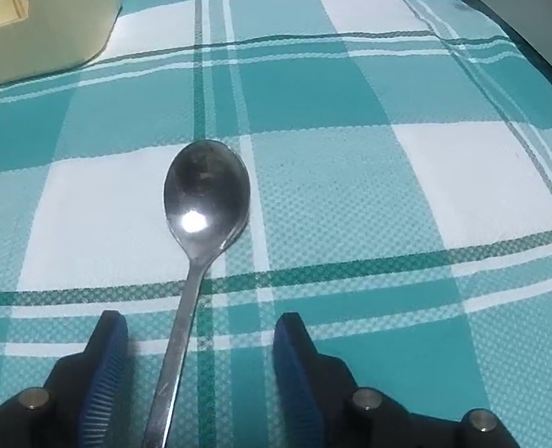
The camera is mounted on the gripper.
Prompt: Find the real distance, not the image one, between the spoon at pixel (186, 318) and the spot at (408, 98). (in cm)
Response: 16.7

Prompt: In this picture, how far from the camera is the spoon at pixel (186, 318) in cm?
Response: 13.6

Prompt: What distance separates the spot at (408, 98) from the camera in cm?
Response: 21.2

